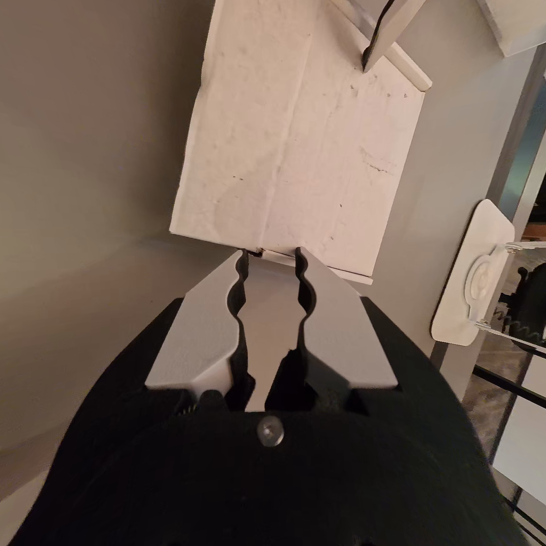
How long would a straight line from the spot at [230, 221] to the box at pixel [301, 142] be? No need to be exact.
7cm
Is the spot at [121, 360] farther from the camera than the spot at [244, 275], or is it the other way around?
the spot at [244, 275]
How far do you reckon the spot at [244, 275] is from the spot at [7, 343]? No need to be exact.
15cm
Compute the depth of the box at pixel [301, 142] in camera coordinates. No need to be exact.
14cm
Does the spot at [520, 430] or the spot at [230, 221] sit farther from the camera?
the spot at [520, 430]
Measure the straight-line distance from the spot at [381, 168] to the spot at [253, 33]. No need to be exact.
11cm
